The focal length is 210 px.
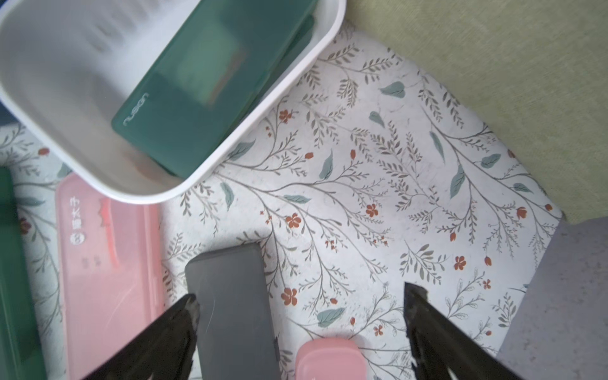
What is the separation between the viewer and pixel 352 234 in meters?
0.24

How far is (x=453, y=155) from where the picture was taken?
26.0cm

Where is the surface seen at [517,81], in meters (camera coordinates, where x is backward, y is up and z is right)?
(-0.190, 0.087, 0.194)

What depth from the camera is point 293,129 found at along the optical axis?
0.23m

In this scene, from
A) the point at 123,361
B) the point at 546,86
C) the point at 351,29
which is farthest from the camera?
the point at 351,29

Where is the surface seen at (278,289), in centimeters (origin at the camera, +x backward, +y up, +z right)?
(-22.9, -10.4, -2.5)

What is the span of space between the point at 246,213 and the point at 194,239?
0.187ft

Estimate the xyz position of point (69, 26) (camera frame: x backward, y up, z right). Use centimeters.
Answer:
(-15.3, 10.7, -16.7)

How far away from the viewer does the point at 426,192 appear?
25.5cm

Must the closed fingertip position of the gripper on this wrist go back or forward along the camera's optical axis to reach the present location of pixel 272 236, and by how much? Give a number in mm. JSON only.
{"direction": "forward", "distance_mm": 134}

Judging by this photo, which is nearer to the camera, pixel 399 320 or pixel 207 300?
pixel 207 300

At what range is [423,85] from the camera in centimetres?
25.6

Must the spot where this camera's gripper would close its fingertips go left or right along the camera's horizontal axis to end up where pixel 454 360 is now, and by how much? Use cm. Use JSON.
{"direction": "right", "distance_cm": 4.7}

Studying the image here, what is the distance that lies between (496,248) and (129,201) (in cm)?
38.9

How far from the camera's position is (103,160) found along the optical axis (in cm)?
16.6

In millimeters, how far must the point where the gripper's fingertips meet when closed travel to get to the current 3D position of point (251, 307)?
128

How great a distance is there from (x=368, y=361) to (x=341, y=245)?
12.8cm

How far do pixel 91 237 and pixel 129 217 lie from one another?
0.107 ft

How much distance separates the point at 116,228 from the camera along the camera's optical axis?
0.19 metres

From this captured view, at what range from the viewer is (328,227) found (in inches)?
9.36

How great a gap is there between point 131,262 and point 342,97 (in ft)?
0.85

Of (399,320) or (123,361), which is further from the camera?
(399,320)

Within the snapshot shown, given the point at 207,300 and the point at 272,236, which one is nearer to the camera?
the point at 207,300

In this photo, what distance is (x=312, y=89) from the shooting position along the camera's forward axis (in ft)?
0.78

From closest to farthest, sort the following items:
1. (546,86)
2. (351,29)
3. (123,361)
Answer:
(123,361), (546,86), (351,29)

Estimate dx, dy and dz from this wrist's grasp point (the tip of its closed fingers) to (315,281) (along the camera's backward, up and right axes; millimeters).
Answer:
(-140, -47, 15)

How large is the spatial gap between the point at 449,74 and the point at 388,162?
10.1 centimetres
